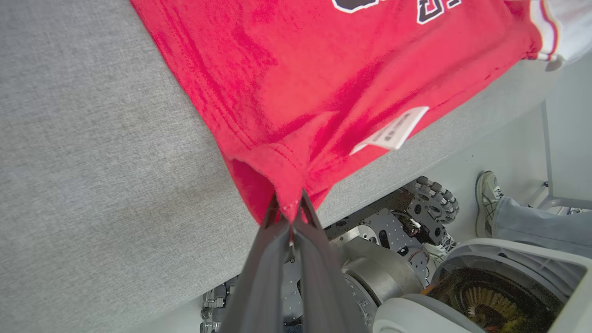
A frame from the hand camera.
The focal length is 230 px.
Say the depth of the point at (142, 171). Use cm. 14.7 cm.
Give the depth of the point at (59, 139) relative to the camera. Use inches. 5.0 in.
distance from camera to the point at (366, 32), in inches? 7.3 in.
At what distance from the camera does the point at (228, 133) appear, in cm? 15.9 cm.
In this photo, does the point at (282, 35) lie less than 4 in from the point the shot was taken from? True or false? False.
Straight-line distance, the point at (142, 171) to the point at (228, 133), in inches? 2.4 in.
